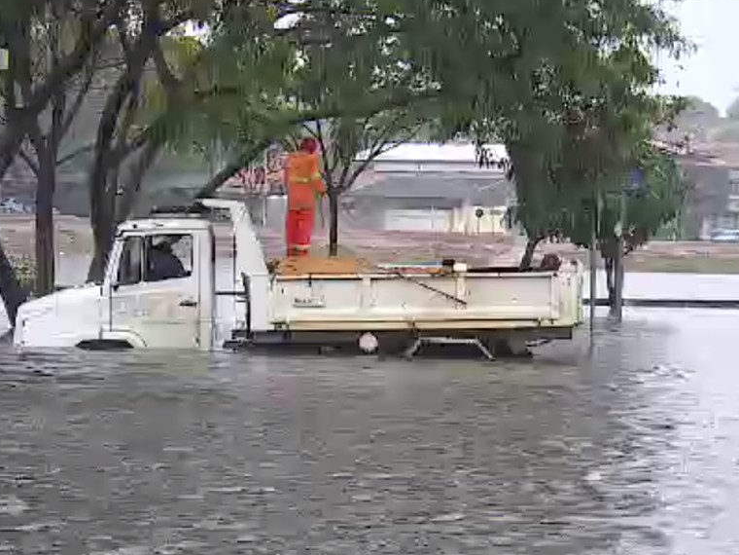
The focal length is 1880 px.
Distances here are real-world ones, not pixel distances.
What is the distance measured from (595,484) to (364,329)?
450 inches

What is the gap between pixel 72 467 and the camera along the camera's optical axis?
40.3ft

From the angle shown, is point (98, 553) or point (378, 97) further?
point (378, 97)

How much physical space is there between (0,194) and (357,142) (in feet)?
67.9

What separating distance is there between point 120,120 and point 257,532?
21.4 meters

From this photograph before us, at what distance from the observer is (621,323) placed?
32854mm

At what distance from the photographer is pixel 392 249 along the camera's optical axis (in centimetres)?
4545

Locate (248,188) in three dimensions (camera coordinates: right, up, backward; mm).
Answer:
(-3113, 2287, -48398)

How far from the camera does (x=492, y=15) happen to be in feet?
73.9

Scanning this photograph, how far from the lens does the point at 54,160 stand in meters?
30.3

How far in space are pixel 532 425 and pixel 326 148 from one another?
26237 millimetres

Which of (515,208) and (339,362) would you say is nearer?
(339,362)

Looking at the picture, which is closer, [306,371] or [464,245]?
[306,371]

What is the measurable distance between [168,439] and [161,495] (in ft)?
9.65

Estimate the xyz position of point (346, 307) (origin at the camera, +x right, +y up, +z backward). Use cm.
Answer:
(-28, -36, -2307)

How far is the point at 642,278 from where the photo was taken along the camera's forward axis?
191 ft

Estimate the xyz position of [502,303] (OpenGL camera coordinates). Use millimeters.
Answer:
(1611, -313, -22875)

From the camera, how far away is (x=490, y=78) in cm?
2380

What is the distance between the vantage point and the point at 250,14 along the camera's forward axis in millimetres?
23749

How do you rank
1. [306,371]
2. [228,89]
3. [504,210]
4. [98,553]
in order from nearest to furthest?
[98,553] < [306,371] < [228,89] < [504,210]

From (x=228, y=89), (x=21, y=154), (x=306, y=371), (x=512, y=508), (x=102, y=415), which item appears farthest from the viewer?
(x=21, y=154)

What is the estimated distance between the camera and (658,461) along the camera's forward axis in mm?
13019

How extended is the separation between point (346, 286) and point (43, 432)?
8993 millimetres
